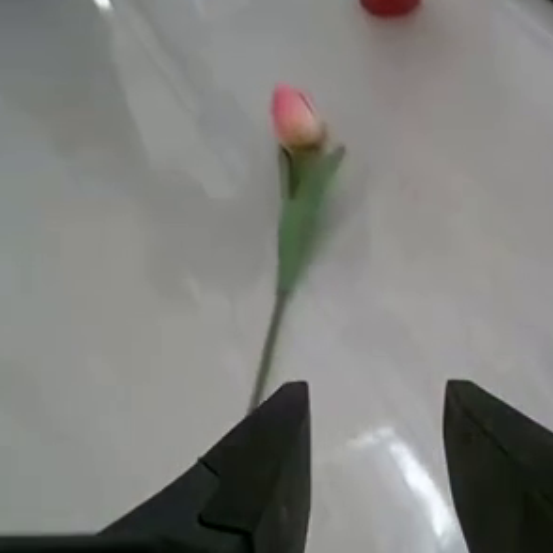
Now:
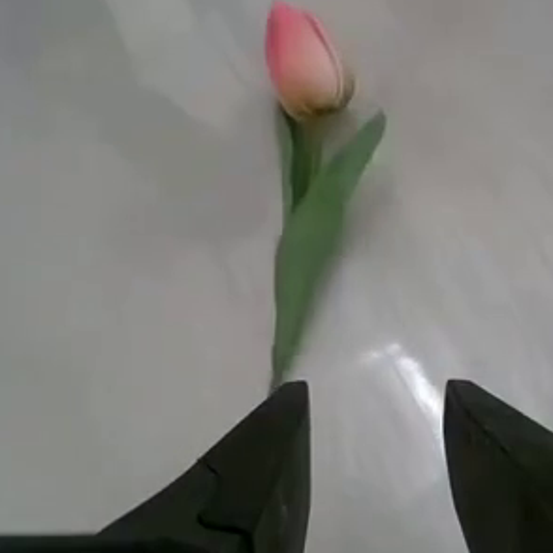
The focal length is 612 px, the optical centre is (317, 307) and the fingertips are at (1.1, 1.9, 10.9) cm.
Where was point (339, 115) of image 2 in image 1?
[319, 152]
